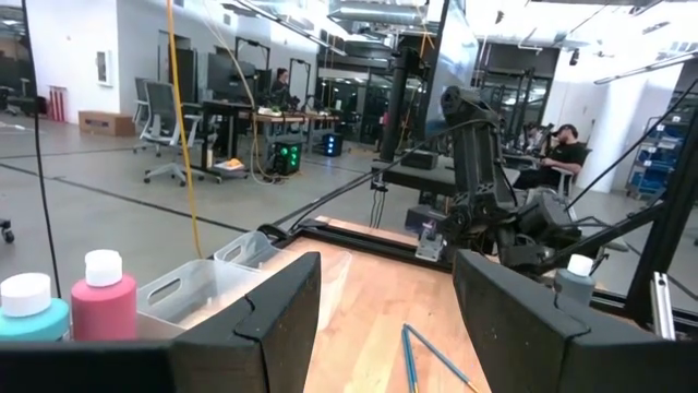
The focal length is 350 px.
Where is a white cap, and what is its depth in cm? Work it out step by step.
Position in the image: (25, 288)
Opposite edges: (25, 273), (25, 316)
Apparent size = 316 - 273 = 43 px
True size ≈ 3.3 cm
Distance from the camera = focal length × true size / apparent size = 350 × 3.3 / 43 = 26.9 cm
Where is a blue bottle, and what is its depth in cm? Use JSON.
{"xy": [35, 314], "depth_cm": 26.5}
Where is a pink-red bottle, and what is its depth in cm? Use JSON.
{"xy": [103, 294], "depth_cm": 31.0}
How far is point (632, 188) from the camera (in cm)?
582.7
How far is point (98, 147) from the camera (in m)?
5.235
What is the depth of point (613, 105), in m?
5.280
